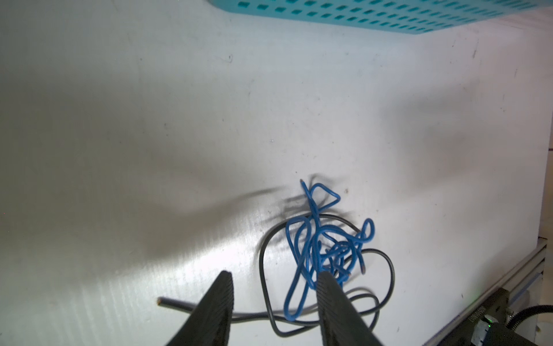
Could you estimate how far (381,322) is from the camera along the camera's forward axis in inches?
8.20

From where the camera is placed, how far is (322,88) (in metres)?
0.15

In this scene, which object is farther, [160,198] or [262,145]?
[262,145]

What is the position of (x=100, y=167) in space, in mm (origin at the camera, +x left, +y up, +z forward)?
(90, 2, 99)

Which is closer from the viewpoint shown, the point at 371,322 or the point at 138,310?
the point at 138,310

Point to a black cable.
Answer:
(260, 257)

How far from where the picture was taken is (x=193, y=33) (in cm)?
10.8

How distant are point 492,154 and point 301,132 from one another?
0.31 m

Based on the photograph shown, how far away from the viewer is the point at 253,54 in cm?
12.3

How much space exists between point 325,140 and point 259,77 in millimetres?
66

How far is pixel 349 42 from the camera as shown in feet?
0.50

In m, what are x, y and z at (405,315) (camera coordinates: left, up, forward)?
(-0.152, -0.157, 0.226)

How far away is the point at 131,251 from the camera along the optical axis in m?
0.11

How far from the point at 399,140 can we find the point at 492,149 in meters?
0.20

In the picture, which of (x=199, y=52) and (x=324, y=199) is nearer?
(x=199, y=52)

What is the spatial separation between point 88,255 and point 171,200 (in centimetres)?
4.6

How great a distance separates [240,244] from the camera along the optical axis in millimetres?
134

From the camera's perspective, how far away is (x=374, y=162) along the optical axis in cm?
17.7
